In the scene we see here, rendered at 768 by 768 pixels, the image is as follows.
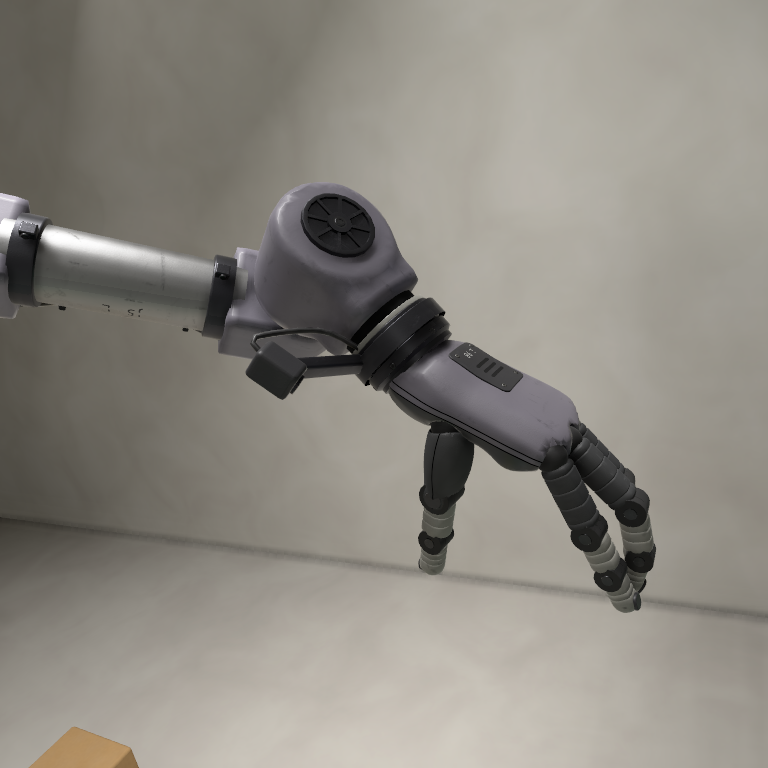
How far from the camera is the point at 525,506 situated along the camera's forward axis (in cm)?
222.2

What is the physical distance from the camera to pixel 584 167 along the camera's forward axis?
1748 mm

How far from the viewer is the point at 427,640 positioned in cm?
216.9

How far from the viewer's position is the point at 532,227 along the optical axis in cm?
187.0

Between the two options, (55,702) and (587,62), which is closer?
(587,62)

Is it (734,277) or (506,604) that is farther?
(506,604)

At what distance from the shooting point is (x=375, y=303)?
0.35 metres

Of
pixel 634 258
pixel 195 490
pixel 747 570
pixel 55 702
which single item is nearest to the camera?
pixel 634 258

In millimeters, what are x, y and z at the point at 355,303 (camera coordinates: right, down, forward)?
(-16, -45, 343)

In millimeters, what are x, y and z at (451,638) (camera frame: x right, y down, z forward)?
(235, 886, 2155)

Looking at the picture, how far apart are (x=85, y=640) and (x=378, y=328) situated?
9.032 ft

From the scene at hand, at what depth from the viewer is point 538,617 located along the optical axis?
217.0cm

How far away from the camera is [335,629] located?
7.608 ft

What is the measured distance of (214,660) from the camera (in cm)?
228.5

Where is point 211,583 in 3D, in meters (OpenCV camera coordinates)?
(-0.775, 0.896, 2.781)

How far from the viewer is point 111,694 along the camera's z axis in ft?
7.28

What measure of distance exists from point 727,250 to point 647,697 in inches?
50.11

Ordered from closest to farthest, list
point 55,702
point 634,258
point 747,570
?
point 634,258, point 747,570, point 55,702

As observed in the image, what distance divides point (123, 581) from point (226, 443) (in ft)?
2.83

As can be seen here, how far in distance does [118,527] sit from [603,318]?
2.83 m

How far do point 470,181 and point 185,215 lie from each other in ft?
3.89

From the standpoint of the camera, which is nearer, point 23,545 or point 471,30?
point 471,30

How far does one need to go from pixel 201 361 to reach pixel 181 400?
10.37 inches
